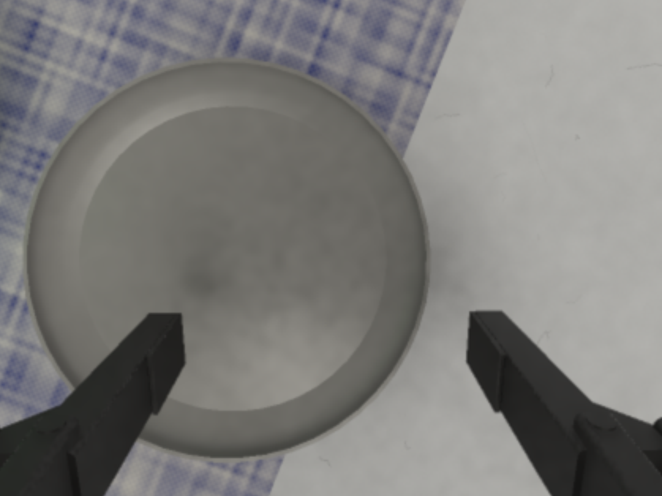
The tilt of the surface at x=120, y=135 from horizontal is 25°.
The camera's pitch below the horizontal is 86°.
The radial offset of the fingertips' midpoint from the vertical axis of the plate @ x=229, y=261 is 0.037 m.
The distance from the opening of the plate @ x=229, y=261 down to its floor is 0.011 m.
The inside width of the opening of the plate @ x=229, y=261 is 0.135 m.
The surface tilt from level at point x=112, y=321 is 0°.
